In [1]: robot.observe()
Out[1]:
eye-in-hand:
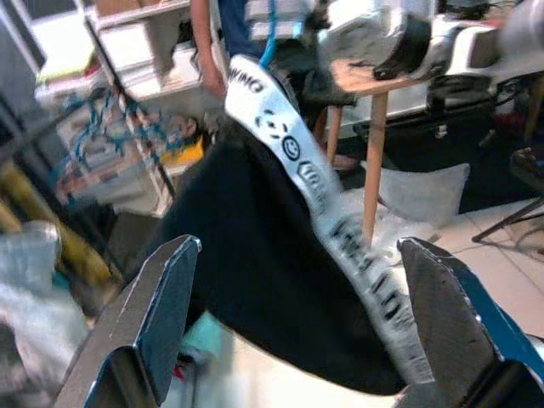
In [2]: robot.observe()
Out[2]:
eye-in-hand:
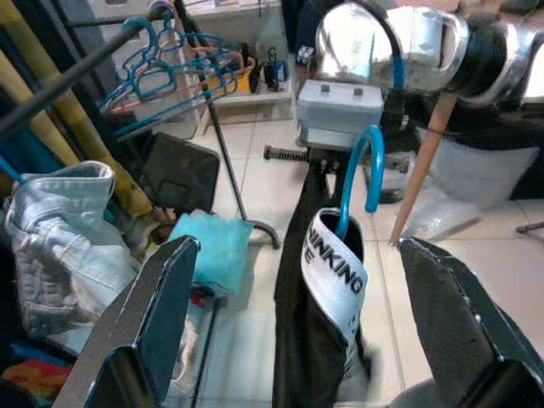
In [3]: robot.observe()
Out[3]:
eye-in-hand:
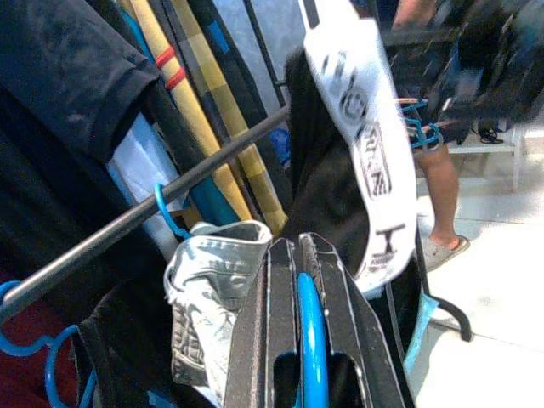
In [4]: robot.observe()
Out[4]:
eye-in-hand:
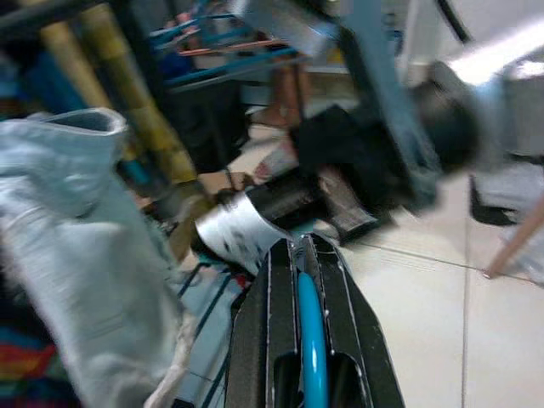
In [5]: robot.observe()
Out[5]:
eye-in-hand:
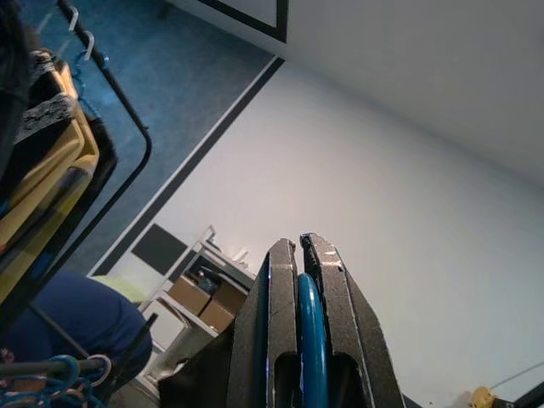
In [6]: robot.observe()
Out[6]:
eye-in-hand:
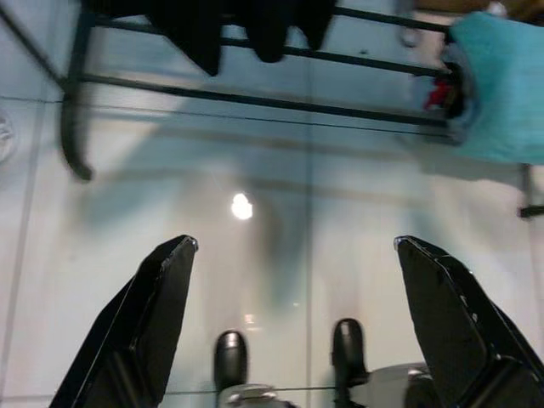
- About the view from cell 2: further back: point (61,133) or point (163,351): point (61,133)
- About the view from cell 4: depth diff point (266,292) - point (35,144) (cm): -19.4
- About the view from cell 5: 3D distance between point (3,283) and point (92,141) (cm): 22.7
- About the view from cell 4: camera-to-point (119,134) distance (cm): 31.9
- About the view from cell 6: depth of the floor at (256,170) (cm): 73.6
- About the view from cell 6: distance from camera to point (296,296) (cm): 68.5
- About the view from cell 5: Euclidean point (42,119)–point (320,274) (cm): 47.0
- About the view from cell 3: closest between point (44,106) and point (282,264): point (282,264)
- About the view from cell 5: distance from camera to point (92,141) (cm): 52.1
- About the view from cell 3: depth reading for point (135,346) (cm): 37.5
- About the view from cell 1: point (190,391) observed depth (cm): 97.3
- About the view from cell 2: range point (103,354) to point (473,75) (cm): 32.7
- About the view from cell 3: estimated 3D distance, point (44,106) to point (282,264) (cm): 34.8
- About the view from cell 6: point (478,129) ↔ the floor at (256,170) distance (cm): 46.4
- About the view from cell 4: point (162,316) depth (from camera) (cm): 36.8
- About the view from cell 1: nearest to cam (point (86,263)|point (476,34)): point (476,34)
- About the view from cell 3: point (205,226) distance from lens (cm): 44.1
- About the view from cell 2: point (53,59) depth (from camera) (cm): 48.1
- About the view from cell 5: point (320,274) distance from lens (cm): 8.6
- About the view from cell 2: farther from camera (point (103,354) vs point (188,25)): point (188,25)
